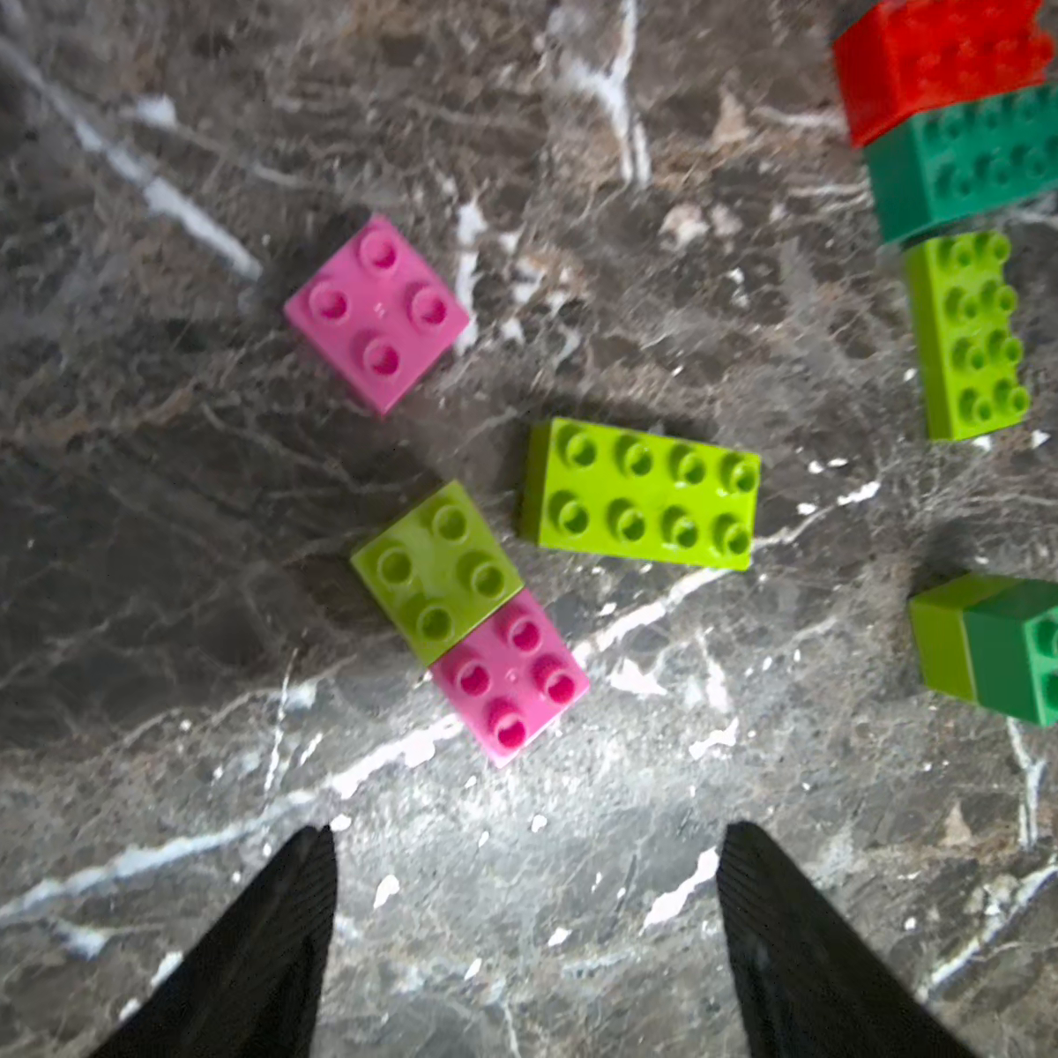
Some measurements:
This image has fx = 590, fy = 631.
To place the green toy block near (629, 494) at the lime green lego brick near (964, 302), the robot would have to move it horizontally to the right in the image.
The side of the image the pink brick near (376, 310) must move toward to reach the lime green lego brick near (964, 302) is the right.
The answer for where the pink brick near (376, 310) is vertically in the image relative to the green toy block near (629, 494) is up.
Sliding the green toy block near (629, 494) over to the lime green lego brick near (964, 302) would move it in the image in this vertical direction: up.
